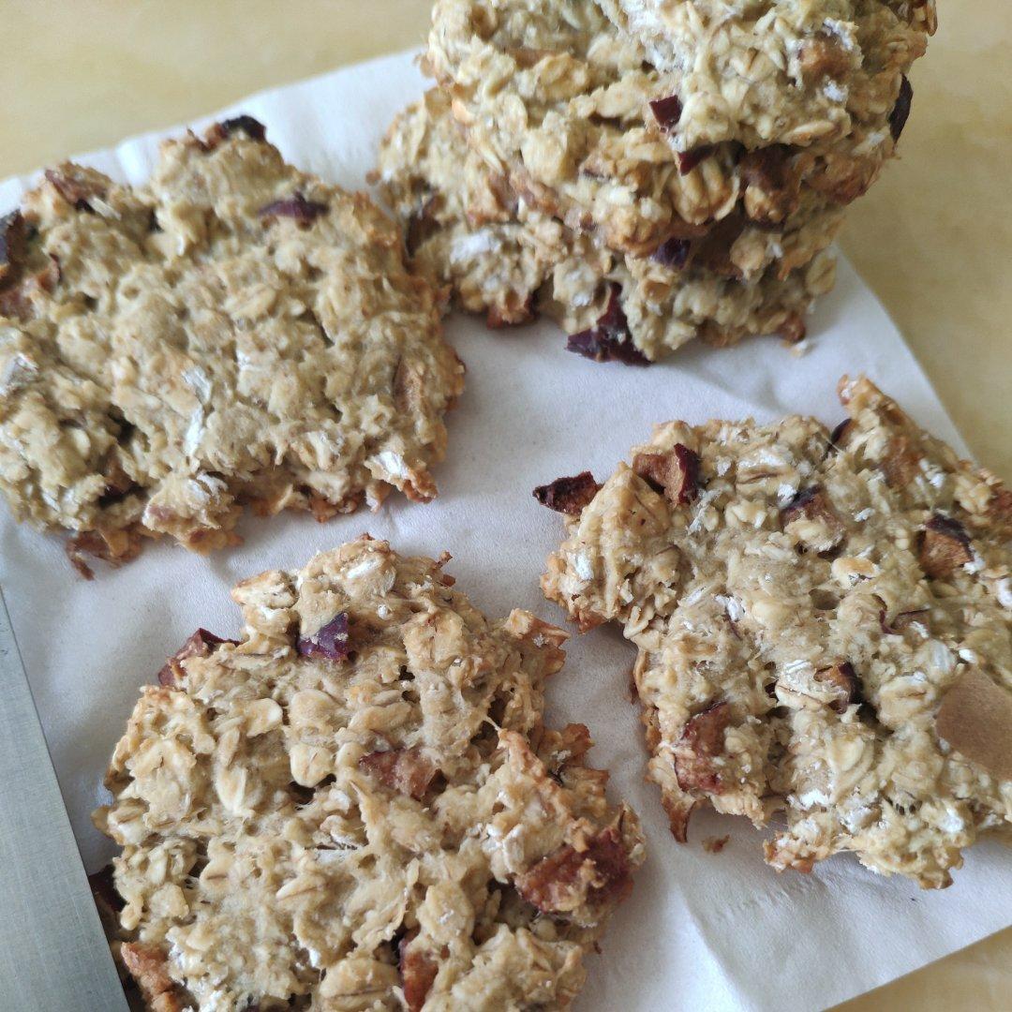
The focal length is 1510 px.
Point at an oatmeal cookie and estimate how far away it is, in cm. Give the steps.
Location: (581, 268)
Opposite edges: (387, 200), (804, 313)
Size in pixels = sqrt((804 - 387)^2 + (313 - 200)^2) = 432 px
Real size ≈ 7.3 cm
Depth = focal length * real size / size in pixels = 1510 * 7.3 / 432 = 25.5 cm
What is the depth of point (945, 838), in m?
0.215
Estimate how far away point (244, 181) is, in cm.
24.7
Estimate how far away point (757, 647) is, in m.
0.225
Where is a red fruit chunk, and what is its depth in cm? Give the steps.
Location: (703, 749)
Opposite edges: (692, 789), (715, 703)
Size in pixels = sqrt((715 - 692)^2 + (789 - 703)^2) = 89 px
Real size ≈ 1.3 cm
Depth = focal length * real size / size in pixels = 1510 * 1.3 / 89 = 22.1 cm
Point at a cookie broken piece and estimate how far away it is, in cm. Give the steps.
Location: (363, 809)
Opposite edges: (96, 817), (621, 805)
Size in pixels = sqrt((621 - 96)^2 + (817 - 805)^2) = 525 px
Real size ≈ 7.4 cm
Depth = focal length * real size / size in pixels = 1510 * 7.4 / 525 = 21.3 cm
